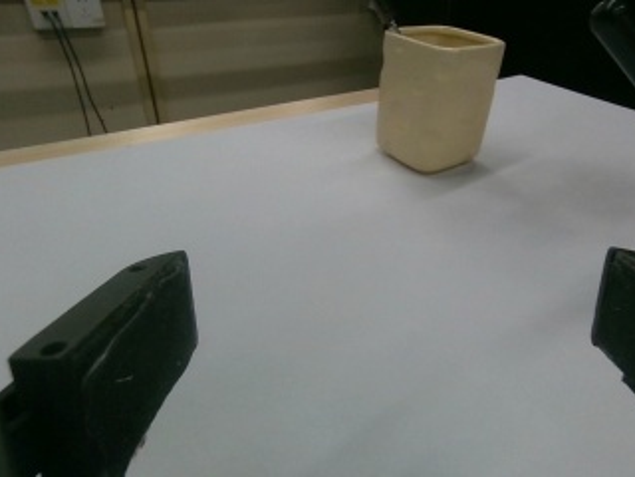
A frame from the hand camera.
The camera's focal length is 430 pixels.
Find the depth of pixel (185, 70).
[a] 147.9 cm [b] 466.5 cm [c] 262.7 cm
[a]
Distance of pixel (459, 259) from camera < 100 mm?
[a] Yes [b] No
[b]
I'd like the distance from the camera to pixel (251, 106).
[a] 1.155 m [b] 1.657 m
[b]
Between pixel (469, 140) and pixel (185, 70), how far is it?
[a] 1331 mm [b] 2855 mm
[a]
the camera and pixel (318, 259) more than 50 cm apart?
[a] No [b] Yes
[a]
